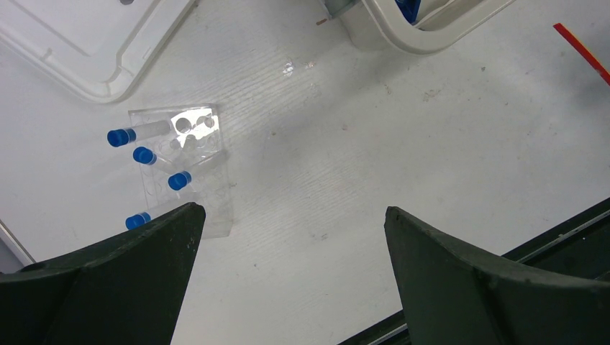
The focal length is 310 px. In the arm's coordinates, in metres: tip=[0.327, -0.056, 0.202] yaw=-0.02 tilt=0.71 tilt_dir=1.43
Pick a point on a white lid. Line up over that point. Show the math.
White lid: at (90, 39)
Where the gripper would land: (282, 160)
Error right in the picture ≈ -0.184 m
Error up in the picture ≈ 0.118 m
Picture right, in the arm's axes = (cos(yaw), sin(yaw)) = (cos(-0.02), sin(-0.02)) = (1.000, -0.020)
Picture up, in the arm's axes = (-sin(yaw), cos(yaw)) = (0.020, 1.000)
Move = error right · picture right + error up · picture up = -0.184 · (1.000, -0.020) + 0.118 · (0.020, 1.000) = (-0.182, 0.122) m
New position = tip + move = (0.327, -0.056) + (-0.182, 0.122) = (0.145, 0.066) m
Distance to move = √((-0.182)² + 0.122²) = 0.219 m
Lined up before the move (within 0.02 m)? 0.219 ≥ 0.02, so no
